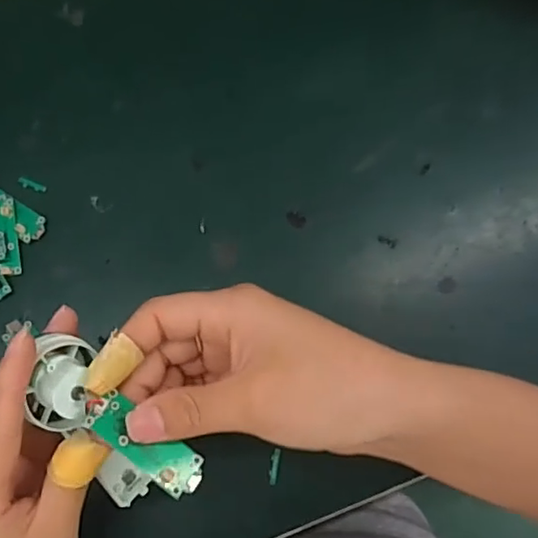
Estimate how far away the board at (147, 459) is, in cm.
23.0
